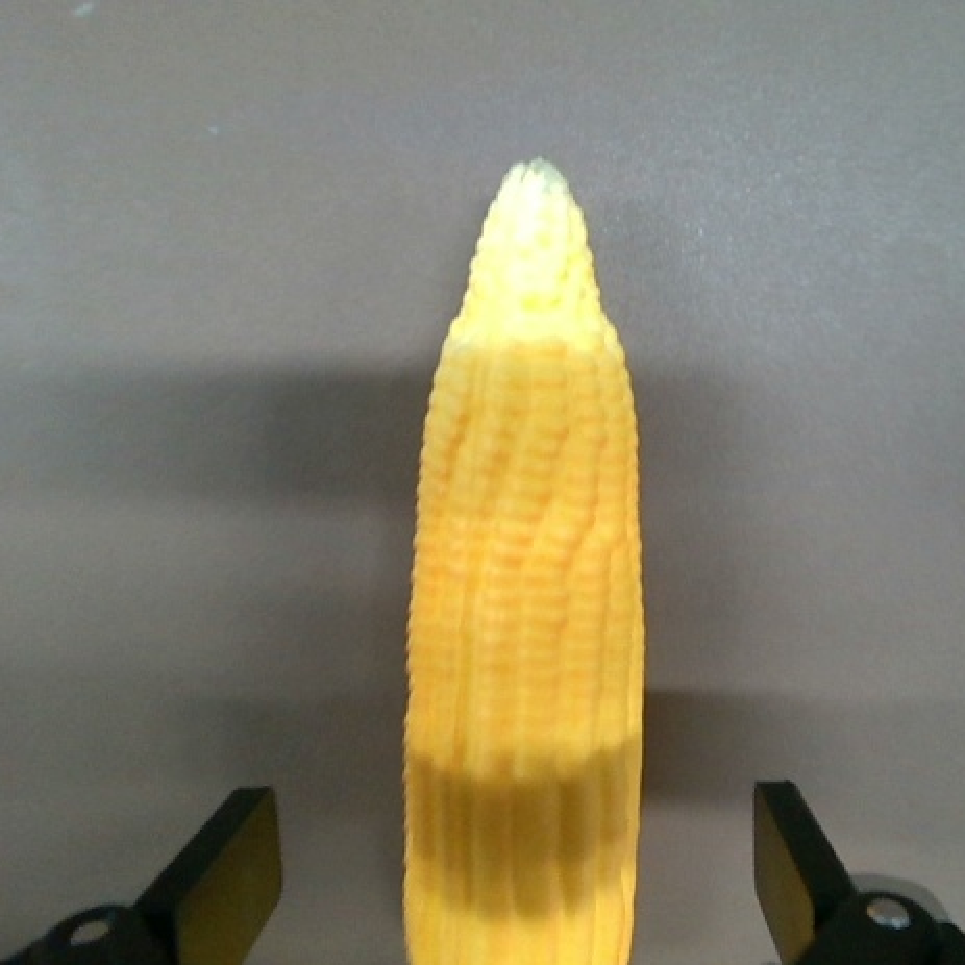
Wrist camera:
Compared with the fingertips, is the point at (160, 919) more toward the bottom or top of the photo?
bottom
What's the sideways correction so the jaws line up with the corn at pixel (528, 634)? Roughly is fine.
3 millimeters to the right
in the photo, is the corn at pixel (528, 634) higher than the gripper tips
yes
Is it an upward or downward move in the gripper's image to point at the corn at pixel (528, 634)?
up
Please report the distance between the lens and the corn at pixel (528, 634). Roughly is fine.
144 millimeters
